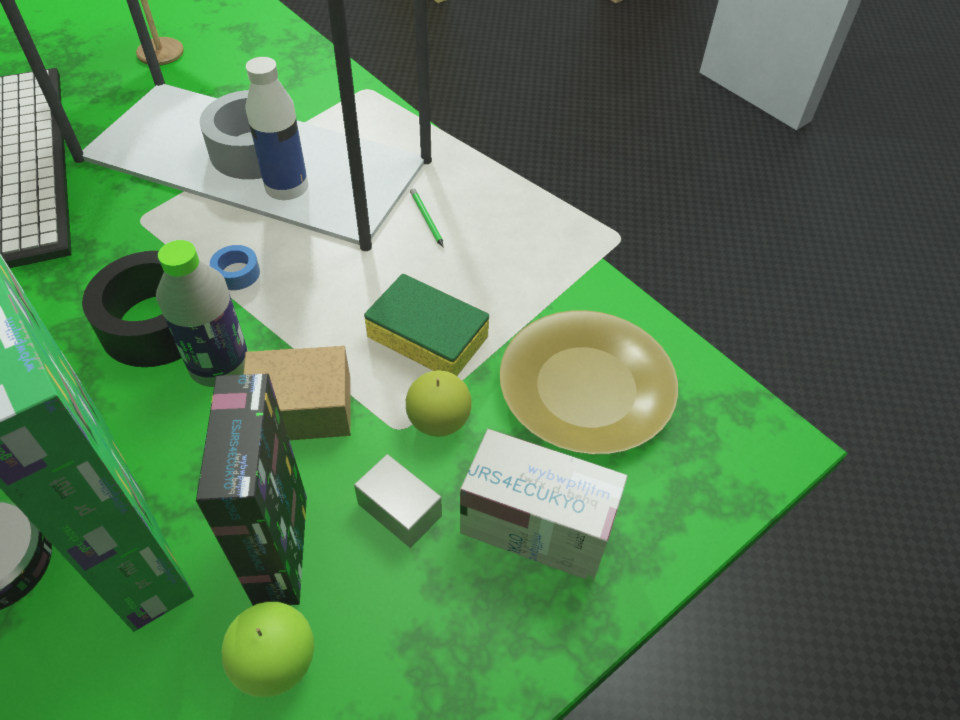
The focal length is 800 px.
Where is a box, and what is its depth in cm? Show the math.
Pixel: (540, 504)
Edges: (464, 480), (610, 528)
Size in the image = √((610 - 464)² + (528 - 480)²) = 154 px
Physical size ≈ 11.6 cm
Depth = focal length · physical size / size in the image = 800 · 11.6 / 154 = 60.3 cm
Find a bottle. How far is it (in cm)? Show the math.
Pixel: (200, 314)
Edges: (167, 324), (230, 298)
Size in the image = √((230 - 167)² + (324 - 298)²) = 68 px
Physical size ≈ 5.7 cm
Depth = focal length · physical size / size in the image = 800 · 5.7 / 68 = 67.1 cm
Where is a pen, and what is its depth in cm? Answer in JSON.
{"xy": [427, 217], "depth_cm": 90.1}
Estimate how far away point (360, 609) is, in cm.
63.2
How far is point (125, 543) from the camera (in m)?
0.535
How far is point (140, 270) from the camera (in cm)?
79.7
